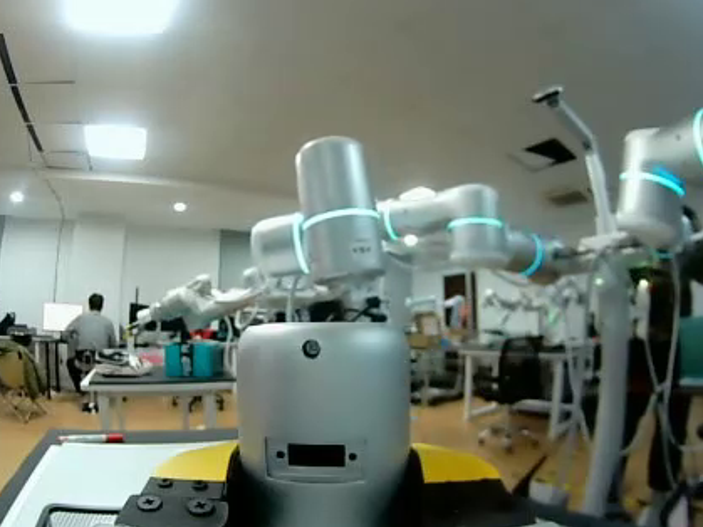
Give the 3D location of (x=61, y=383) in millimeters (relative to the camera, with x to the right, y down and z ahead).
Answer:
(-3835, 1502, 3338)

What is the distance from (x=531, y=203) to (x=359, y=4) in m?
3.79

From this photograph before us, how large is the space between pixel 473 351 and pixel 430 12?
294.0 cm

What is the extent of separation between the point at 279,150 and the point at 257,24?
1.61 metres

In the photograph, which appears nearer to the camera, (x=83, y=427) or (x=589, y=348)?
(x=83, y=427)

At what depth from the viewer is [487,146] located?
10.069ft

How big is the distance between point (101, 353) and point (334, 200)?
1665mm

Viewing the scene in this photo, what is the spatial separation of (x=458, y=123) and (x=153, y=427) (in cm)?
370.4

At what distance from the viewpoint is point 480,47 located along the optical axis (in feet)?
5.99

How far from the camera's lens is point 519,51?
5.840 ft

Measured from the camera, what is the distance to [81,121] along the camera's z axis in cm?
221.2

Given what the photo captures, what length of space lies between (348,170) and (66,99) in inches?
112.90

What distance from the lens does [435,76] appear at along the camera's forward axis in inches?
85.57

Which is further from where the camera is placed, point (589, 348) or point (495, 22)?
point (589, 348)

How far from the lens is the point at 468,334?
15.241 feet

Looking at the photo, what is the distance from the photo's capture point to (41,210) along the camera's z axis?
3.52 metres

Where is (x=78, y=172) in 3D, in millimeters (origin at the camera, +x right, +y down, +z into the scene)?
(-2958, -1089, 2962)

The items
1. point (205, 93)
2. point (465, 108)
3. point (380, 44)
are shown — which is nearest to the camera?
point (380, 44)

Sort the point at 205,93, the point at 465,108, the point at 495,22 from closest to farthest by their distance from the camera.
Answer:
the point at 495,22
the point at 205,93
the point at 465,108

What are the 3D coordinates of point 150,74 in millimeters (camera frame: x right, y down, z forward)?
(-1357, -1350, 1925)

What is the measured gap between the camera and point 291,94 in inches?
94.88

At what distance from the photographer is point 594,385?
320.0 cm

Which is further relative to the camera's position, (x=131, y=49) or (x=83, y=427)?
(x=83, y=427)
